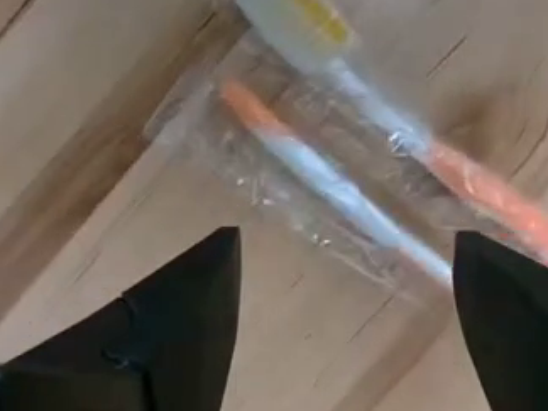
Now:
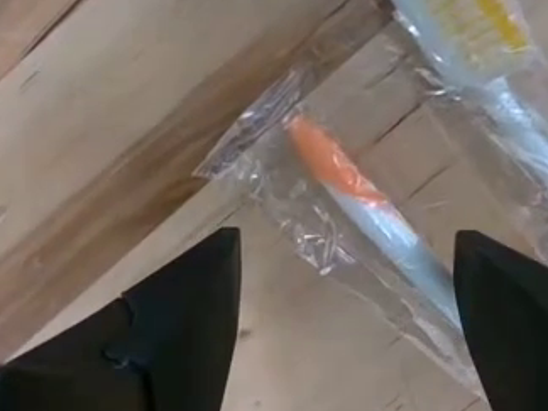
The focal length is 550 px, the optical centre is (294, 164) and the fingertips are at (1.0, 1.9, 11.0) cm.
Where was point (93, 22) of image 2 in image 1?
[9, 58]
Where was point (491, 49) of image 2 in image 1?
[324, 44]
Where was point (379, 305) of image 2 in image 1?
[307, 229]
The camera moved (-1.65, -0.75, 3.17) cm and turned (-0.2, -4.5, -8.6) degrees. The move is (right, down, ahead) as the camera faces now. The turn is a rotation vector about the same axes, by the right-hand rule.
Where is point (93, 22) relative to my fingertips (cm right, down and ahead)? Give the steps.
Match in image 1: (9, 58)
Lens distortion: small, but the point shifts too little to triangulate reliably
Depth ≈ 11.7 cm
Right of the camera = (x − centre x) × depth ÷ focal length = (93 − 294) × 11.7 ÷ 550 = -4.3 cm
Down from the camera = (y − centre y) × depth ÷ focal length = (22 − 164) × 11.7 ÷ 550 = -3.0 cm
From the fingertips = (right, down, depth) − fingertips = (-4.3, -3.0, 11.7) − (1.0, 1.9, 11.0) = (-5.3, -4.9, 0.7) cm
Between the fingers? no
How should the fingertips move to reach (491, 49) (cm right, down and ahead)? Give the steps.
Match in image 1: (324, 44)
Lens distortion: small
Without the rotation = (324, 44) rotated by (0.2, 4.5, 8.6) degrees = (385, 50)
Disparity in x = 385 − 491 = -106 px
Pixels from centre = 385 − 294 = 91 px
Depth = (focal length × move right − pixels from centre × move ahead) ÷ disparity = (550 × (-1.65) − 91 × 3.17) ÷ (-106) = (-907.5 − 288.47) ÷ (-106) = -1195.97 ÷ (-106) = 11.3 cm
Right of the camera = (x − centre x) × depth ÷ focal length = (491 − 294) × 11.3 ÷ 550 = 4.0 cm
Down from the camera = (y − centre y) × depth ÷ focal length = (49 − 164) × 11.3 ÷ 550 = -2.4 cm
From the fingertips = (right, down, depth) − fingertips = (4.0, -2.4, 11.3) − (1.0, 1.9, 11.0) = (3.0, -4.3, 0.3) cm
Between the fingers? no
